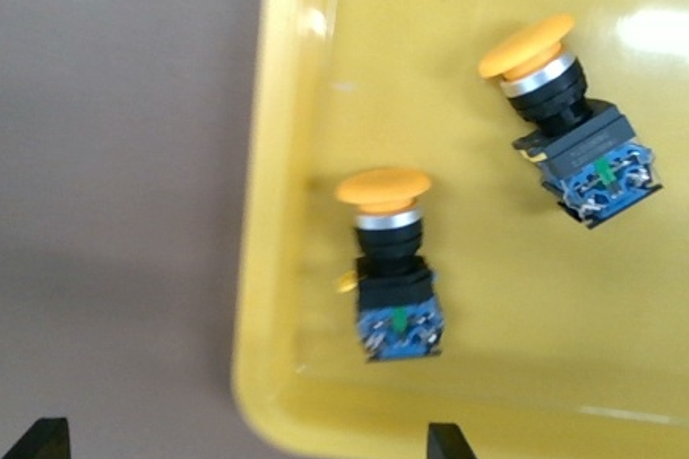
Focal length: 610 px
Prompt: How far ahead of your fingertips is the yellow tray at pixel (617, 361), counting only the way the gripper faces, in cm?
Response: 12.0 centimeters

Prompt: from the fingertips, is the yellow-capped button at pixel (533, 46) under 9.7 centimeters away
Write 1 for yes and 0 for no.
Response: 0

Prompt: can u tell if the yellow tray is left or right of gripper
Response: right

